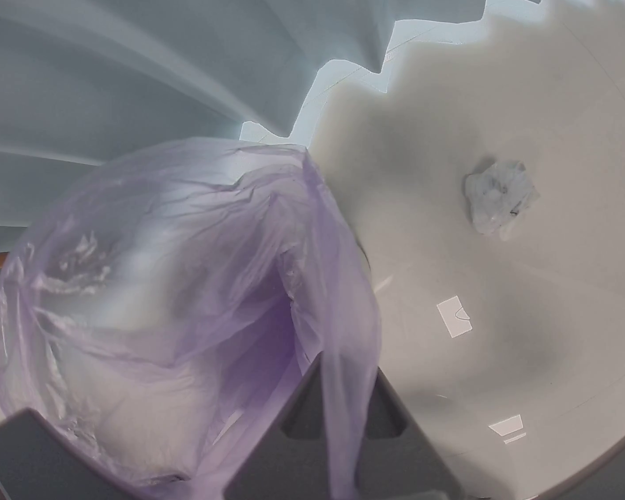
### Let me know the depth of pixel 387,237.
37.9 centimeters

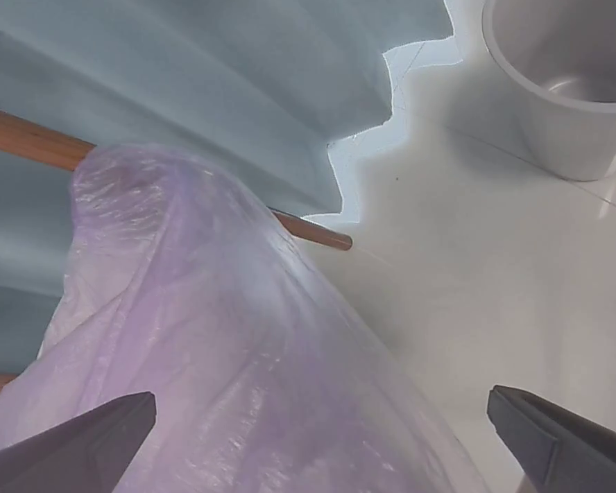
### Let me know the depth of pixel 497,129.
57.0 centimeters

